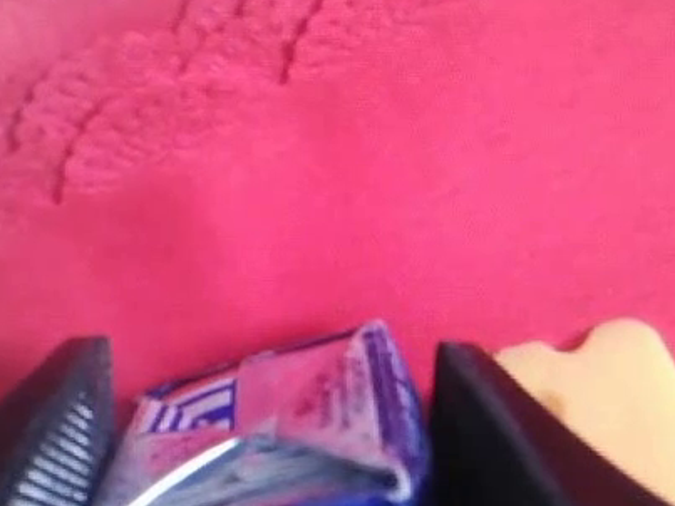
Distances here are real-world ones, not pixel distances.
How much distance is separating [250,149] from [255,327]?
0.03 metres

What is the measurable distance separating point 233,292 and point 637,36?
0.07 meters

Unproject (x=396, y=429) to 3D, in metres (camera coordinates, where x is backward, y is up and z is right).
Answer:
(-0.101, -0.021, 0.007)

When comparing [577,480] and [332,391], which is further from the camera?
[332,391]

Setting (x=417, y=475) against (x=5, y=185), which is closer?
(x=417, y=475)

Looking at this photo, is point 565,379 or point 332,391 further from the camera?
point 565,379

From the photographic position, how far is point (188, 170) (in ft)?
0.39

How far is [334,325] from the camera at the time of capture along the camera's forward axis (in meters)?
0.13

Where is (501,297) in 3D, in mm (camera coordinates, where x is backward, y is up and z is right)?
(-133, -7, 26)

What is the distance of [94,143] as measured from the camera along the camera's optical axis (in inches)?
4.59

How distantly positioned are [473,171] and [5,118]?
2.73 inches

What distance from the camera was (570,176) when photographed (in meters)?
0.13

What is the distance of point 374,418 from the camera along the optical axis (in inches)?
4.07

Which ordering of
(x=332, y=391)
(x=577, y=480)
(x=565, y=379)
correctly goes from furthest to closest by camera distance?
(x=565, y=379)
(x=332, y=391)
(x=577, y=480)

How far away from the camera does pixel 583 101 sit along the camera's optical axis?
124 mm

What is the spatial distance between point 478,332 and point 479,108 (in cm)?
3.6

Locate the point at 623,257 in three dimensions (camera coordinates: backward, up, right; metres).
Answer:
(-0.133, 0.000, 0.044)

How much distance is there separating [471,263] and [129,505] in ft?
0.20

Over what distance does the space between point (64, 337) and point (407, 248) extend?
55 mm

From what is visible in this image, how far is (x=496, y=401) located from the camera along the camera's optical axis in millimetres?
101

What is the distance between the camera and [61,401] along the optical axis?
0.09 metres

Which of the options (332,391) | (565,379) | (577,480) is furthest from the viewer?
(565,379)

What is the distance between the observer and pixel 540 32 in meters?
0.12
